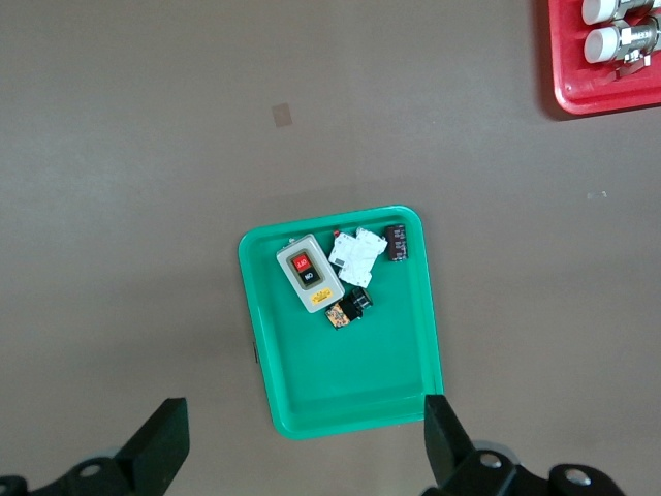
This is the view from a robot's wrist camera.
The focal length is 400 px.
From the lens, the red tray located at (586, 88) is about 55.9 cm away.
The breadth of the green tray located at (366, 374) is about 26.4 cm.
Seen from the camera, the green tray located at (366, 374) lies at a depth of 62.4 cm.
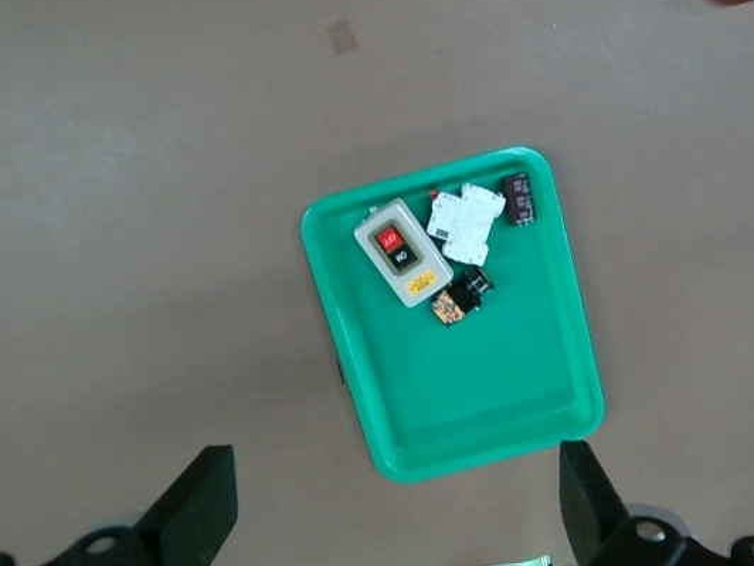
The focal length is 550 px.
From the lens, the green tray located at (498, 385) is about 62.1 cm away.
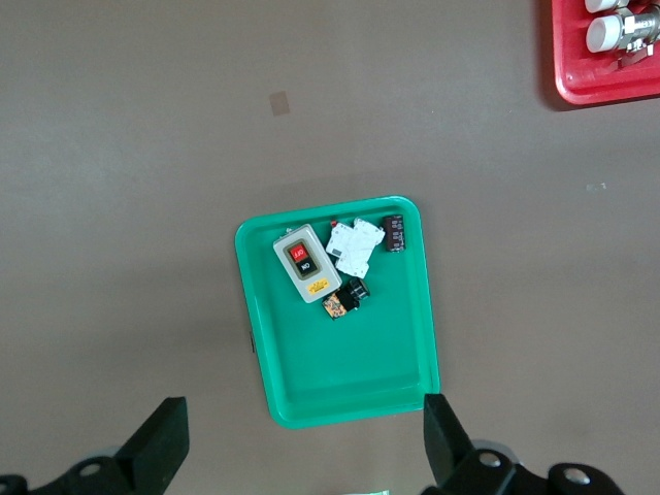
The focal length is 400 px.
From the lens, the green tray located at (363, 365) is about 62.5 cm away.
